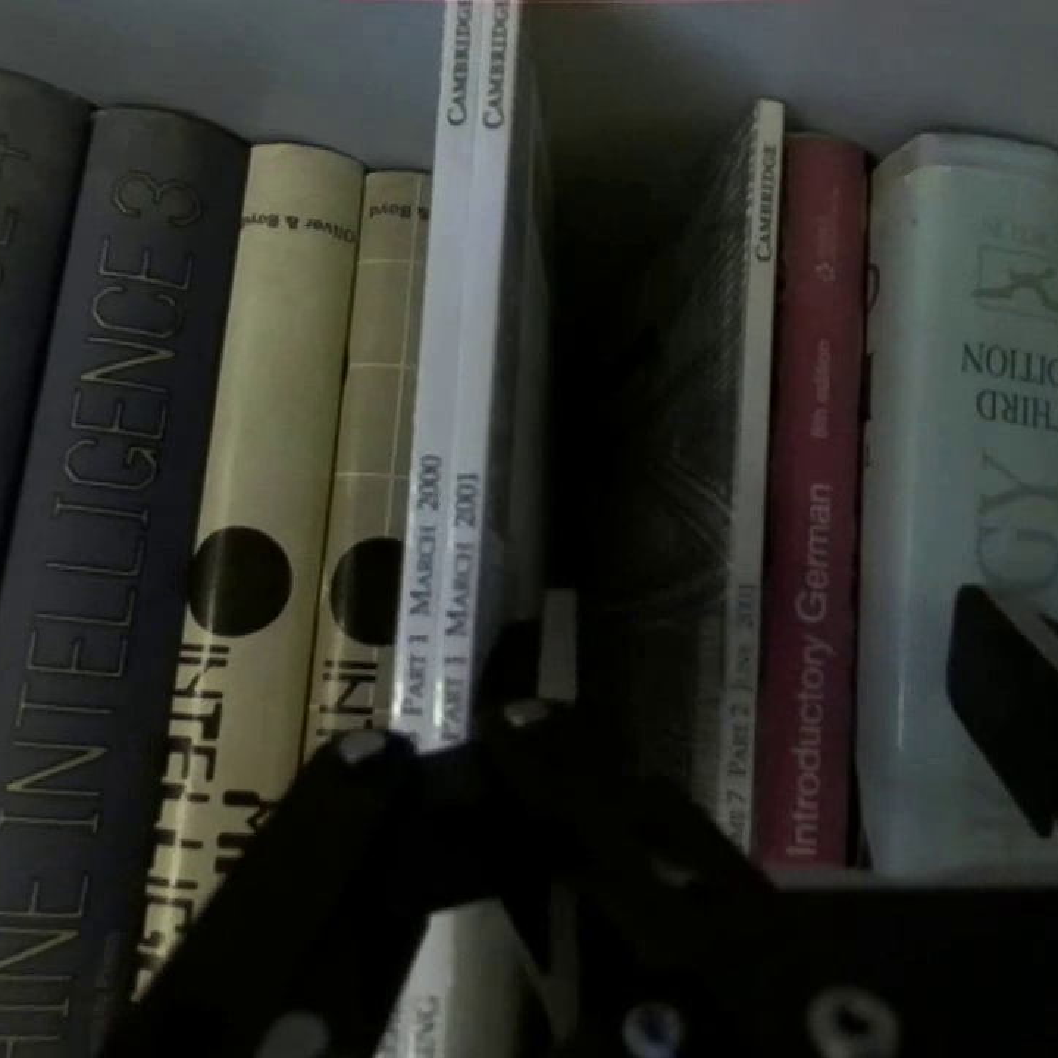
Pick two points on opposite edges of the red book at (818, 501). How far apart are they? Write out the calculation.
Real size: about 1.7 cm
Edge pixels: (767, 500), (857, 502)
Apparent size = sqrt((857 - 767)^2 + (502 - 500)^2) = 90 px
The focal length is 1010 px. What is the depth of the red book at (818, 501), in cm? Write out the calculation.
Depth = focal length * real size / apparent size = 1010 * 1.7 / 90 = 19.1 cm
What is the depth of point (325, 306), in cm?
22.8
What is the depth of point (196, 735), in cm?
20.8
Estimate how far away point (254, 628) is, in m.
0.213
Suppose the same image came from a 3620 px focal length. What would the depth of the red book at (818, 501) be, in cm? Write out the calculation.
Depth = focal length * real size / apparent size = 3620 * 1.7 / 90 = 68.4 cm
